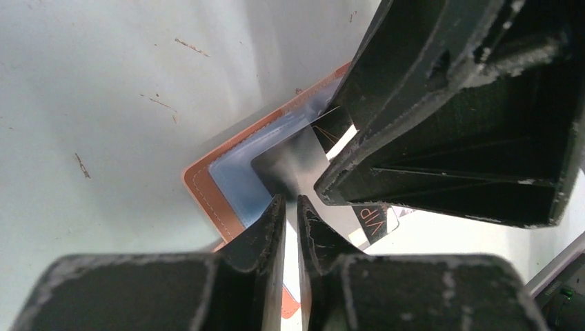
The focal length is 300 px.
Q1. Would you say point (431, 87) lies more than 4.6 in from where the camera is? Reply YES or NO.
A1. NO

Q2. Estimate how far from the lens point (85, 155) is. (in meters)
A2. ~0.117 m

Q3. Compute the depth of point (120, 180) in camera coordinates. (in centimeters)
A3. ~12.4 cm

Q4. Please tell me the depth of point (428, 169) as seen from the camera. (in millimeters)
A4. ~97 mm

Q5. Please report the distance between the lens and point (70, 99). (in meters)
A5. ~0.113 m

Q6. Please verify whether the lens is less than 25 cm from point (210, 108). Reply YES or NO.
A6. YES

